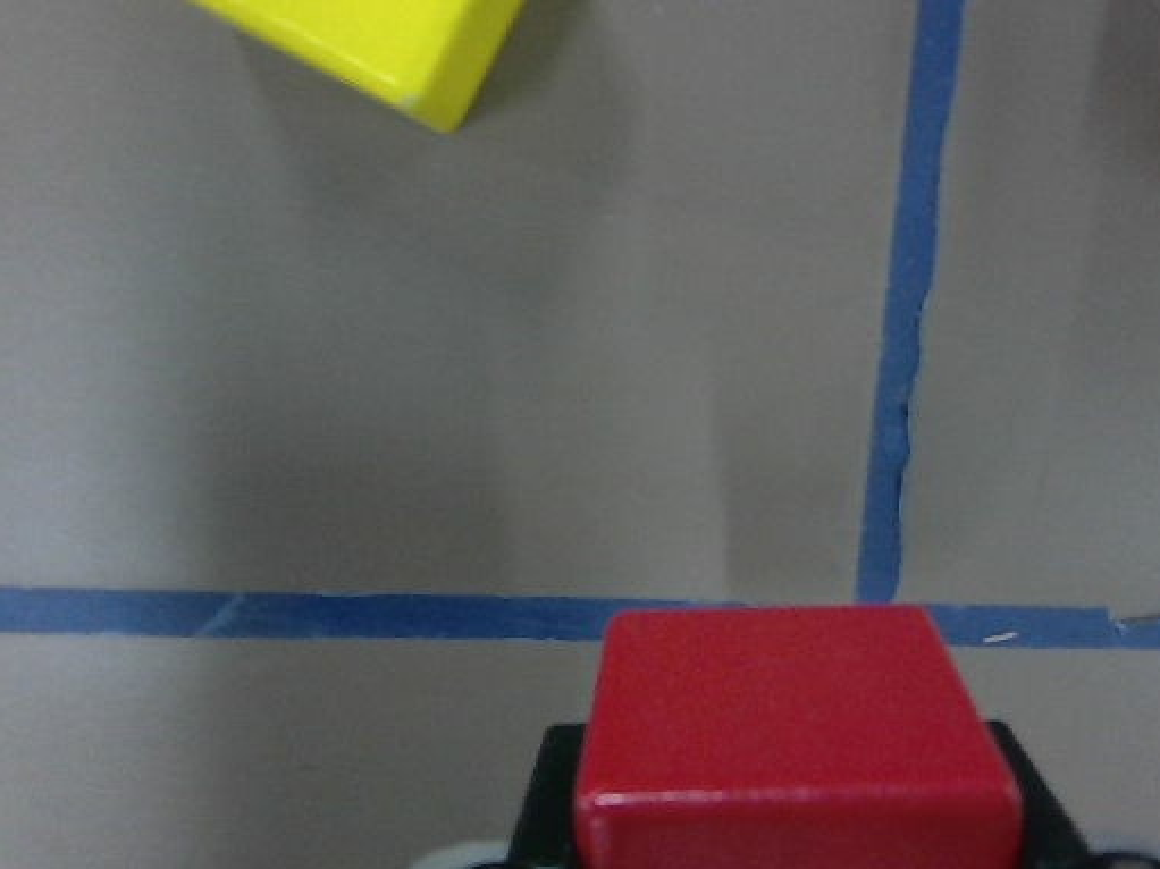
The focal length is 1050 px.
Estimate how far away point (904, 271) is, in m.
0.224
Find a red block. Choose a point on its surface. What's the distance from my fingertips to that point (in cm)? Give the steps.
Where the fingertips would meet: pixel (773, 780), depth ≈ 16.0 cm
Red block: pixel (800, 783), depth ≈ 12.3 cm
Forward = object depth - fingertip depth = 12.3 - 16.0 = -3.7 cm
Right of the fingertips ≈ 0.0 cm
Down from the fingertips ≈ -1.3 cm
Total distance = √(forward² + right² + down²) = √((-3.7)² + 0.0² + (-1.3)²) = 3.9 cm
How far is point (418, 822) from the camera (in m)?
0.232
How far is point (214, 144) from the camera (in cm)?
20.7
